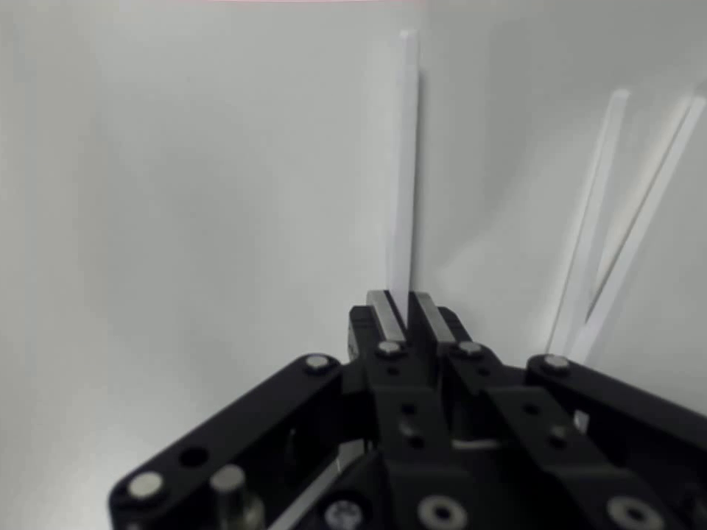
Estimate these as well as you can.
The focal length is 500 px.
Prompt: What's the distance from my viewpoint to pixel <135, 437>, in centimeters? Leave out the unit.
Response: 19.9

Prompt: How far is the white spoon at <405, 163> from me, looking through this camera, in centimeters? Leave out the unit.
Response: 17.2

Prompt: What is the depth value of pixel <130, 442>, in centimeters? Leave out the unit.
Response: 20.0

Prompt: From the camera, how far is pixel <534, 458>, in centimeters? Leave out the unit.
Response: 8.6

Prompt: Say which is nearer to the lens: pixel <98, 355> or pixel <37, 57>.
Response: pixel <37, 57>

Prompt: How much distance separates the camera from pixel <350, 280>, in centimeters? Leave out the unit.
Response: 18.4

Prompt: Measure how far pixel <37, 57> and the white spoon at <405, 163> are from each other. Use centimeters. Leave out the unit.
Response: 12.2

